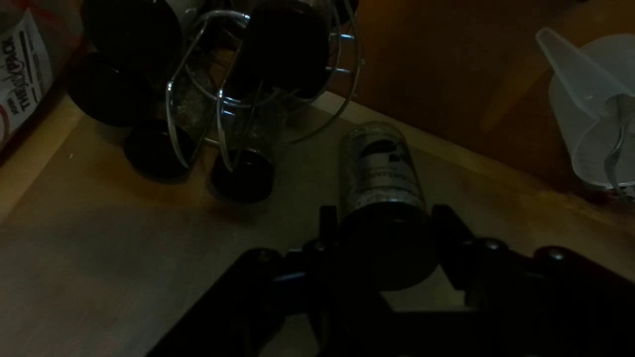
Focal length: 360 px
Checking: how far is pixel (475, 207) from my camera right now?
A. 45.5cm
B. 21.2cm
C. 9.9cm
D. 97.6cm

A.

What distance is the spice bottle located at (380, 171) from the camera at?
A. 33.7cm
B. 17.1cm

B.

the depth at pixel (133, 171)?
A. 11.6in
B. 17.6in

A.

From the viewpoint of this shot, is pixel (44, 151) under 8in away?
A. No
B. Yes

A.

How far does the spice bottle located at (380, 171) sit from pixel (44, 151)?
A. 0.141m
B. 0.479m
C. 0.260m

C.

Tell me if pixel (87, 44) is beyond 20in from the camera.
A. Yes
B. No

B.

